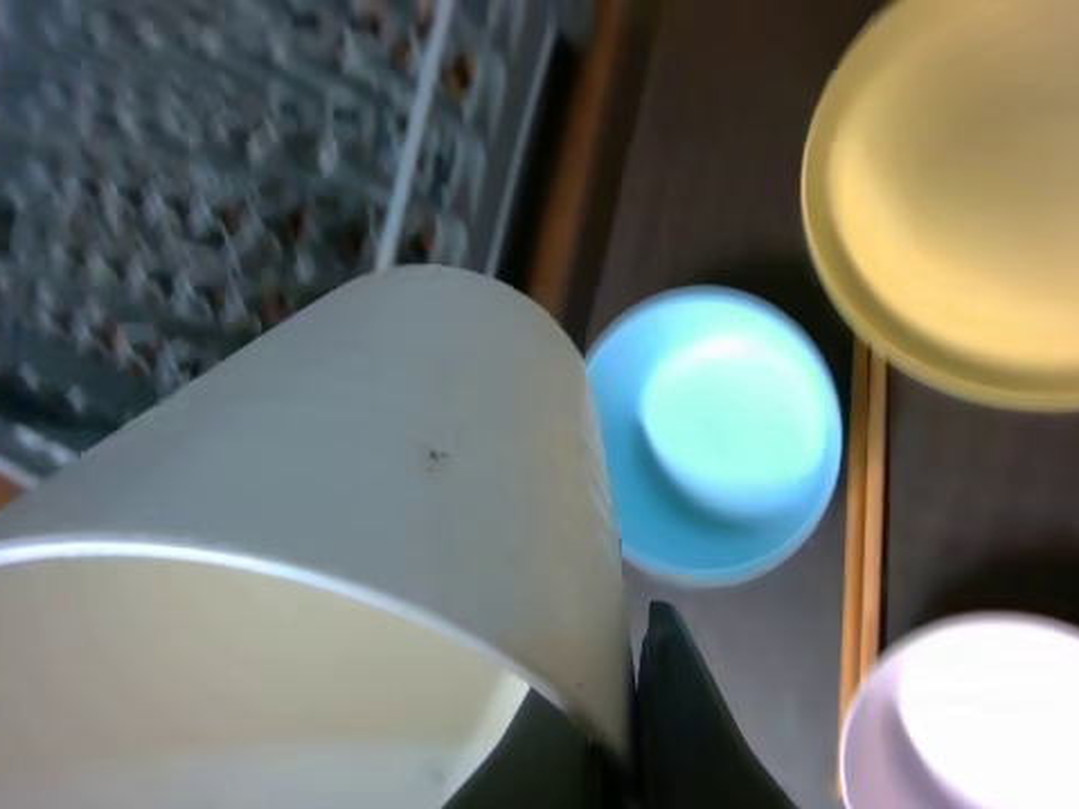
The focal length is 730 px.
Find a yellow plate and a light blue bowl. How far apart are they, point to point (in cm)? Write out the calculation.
Yellow plate: pixel (1075, 158), depth ≈ 29.0 cm
Light blue bowl: pixel (715, 390), depth ≈ 34.4 cm
Offset across the image ≈ 16.6 cm
Depth offset = 34.4 - 29.0 = 5.4 cm
Total distance = √(offset across the image² + depth offset²) = √(16.6² + 5.4²) = 17.5 cm
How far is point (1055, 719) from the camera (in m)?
0.275
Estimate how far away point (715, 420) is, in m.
0.345
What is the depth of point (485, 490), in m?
0.079
